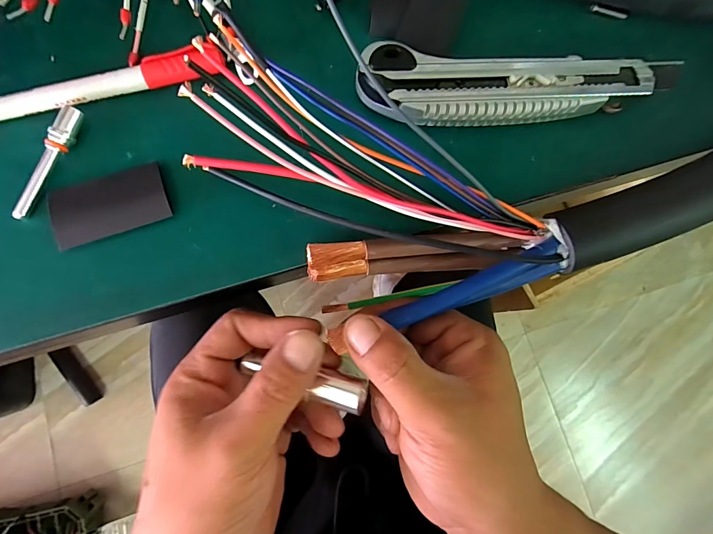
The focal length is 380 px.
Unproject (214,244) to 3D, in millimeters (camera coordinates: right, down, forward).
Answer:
(-70, -11, 183)

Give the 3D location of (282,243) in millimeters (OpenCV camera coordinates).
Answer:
(-37, -12, 187)

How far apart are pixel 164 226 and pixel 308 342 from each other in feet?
0.289

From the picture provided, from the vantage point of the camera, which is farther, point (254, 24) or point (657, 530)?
point (657, 530)

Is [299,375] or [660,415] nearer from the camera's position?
[299,375]

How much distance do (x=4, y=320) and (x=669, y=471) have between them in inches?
56.92

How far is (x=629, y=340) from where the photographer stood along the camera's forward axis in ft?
3.541

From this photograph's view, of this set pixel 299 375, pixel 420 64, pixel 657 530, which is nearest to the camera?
pixel 299 375

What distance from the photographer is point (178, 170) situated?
18.3 cm

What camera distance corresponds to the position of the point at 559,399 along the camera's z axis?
103.5 cm

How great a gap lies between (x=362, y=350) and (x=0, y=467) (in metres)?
1.158

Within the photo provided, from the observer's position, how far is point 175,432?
162 mm

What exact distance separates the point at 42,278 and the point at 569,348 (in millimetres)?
1155

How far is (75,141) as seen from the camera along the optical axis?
17.8 centimetres

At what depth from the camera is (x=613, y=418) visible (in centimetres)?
104.3

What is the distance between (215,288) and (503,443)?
0.146 metres

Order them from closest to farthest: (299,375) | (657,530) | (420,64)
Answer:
(299,375)
(420,64)
(657,530)

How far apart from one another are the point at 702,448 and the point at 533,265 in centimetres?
133.3

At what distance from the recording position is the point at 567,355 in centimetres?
105.5

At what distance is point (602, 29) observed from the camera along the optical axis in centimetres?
23.0

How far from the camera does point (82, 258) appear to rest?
17.2 cm

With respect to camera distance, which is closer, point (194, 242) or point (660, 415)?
point (194, 242)

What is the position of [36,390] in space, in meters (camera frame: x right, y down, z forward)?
(-0.765, 0.295, 0.884)
